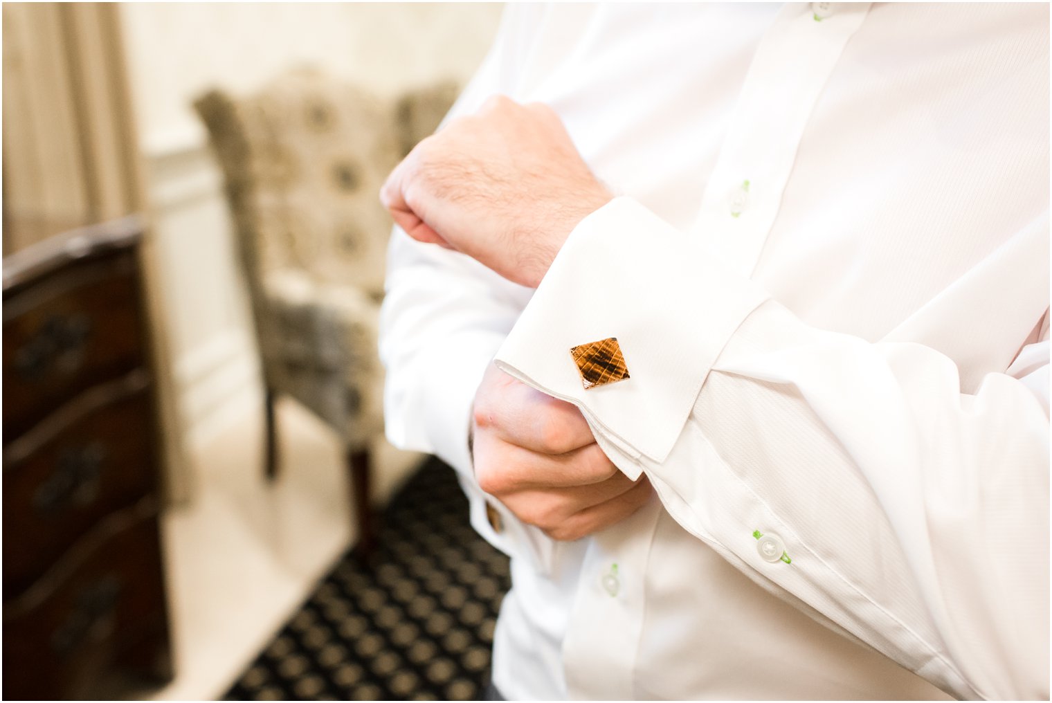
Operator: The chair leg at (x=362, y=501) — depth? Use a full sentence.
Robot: The range from the camera to the chair leg at (x=362, y=501) is 241 centimeters.
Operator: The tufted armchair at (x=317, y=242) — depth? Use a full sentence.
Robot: The range from the camera to the tufted armchair at (x=317, y=242) is 256 centimeters.
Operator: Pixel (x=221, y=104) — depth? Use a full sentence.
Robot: The range from the camera to pixel (x=221, y=104) is 235 centimeters.
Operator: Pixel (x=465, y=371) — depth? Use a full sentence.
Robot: The range from the camera to pixel (x=465, y=371) is 115 centimeters.
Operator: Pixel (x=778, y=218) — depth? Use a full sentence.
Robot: The range from the camera to pixel (x=778, y=218) is 106 centimeters.
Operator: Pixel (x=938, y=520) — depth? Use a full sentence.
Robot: The range from the camera to pixel (x=938, y=520) is 90 centimeters.
